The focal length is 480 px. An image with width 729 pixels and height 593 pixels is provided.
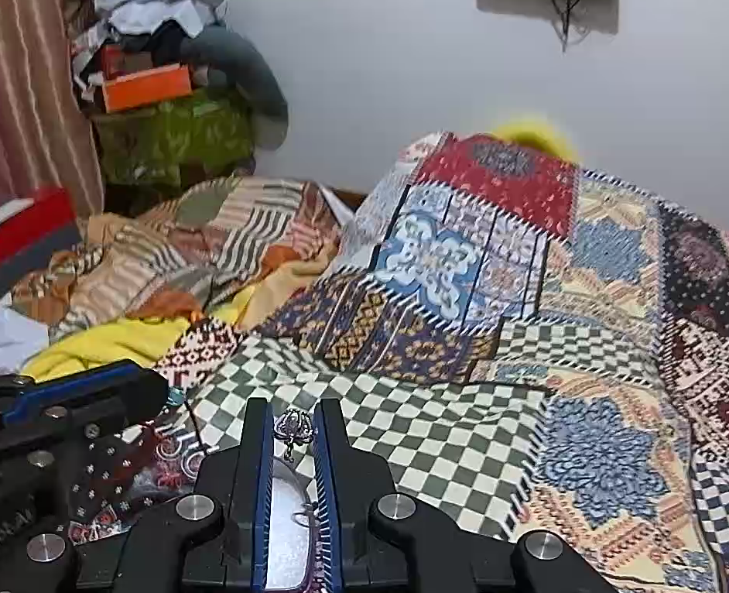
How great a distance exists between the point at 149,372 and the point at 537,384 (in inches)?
13.37

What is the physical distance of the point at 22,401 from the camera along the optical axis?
0.403ft

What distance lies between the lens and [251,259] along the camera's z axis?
3.055 ft

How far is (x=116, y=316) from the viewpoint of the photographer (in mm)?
708

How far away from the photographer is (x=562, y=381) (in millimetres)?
400

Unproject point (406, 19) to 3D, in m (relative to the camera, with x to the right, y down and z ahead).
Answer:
(0.159, -0.840, 1.290)

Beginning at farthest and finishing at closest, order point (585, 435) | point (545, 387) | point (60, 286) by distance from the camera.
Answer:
point (60, 286) > point (545, 387) > point (585, 435)

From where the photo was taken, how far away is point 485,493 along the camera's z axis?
0.277 meters

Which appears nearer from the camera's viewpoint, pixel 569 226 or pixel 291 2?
pixel 569 226

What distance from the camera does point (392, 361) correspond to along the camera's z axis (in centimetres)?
48.8

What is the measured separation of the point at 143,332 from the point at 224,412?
197mm

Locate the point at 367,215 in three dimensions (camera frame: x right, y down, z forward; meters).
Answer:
(0.005, -0.113, 0.665)

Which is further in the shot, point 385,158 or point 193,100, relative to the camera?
point 385,158

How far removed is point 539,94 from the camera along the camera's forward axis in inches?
49.24

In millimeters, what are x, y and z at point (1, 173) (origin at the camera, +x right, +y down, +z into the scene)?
(-1278, -453, 1310)

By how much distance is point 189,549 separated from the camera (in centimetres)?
6.6

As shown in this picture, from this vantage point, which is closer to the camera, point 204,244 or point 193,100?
point 204,244

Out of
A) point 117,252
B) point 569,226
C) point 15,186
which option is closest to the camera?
point 569,226

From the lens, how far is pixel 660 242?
23.45 inches

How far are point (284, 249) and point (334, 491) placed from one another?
0.887 meters

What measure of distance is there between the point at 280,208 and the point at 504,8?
88.0 centimetres

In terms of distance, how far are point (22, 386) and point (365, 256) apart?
0.474 m

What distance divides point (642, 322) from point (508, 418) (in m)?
0.312
